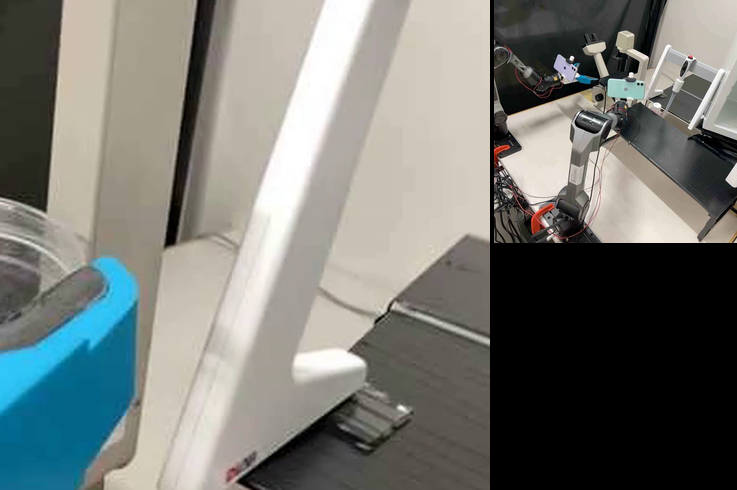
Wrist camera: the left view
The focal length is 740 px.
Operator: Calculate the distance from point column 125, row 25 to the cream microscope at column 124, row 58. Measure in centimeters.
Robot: Measured point to point, point column 125, row 25 and the cream microscope at column 124, row 58 are 1.0 centimeters apart.
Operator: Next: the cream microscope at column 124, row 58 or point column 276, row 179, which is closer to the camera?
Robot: Of the cream microscope at column 124, row 58 and point column 276, row 179, the shallower in depth is the cream microscope at column 124, row 58.
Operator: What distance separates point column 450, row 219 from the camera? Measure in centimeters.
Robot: The estimated depth of point column 450, row 219 from the camera is 93.1 centimeters.
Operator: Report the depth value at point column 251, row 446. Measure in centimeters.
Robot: Relative to the camera, point column 251, row 446 sits at a depth of 31.5 centimeters.
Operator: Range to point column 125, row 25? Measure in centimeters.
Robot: Relative to the camera, point column 125, row 25 sits at a depth of 21.7 centimeters.
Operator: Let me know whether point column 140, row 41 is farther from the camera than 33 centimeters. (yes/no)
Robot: no
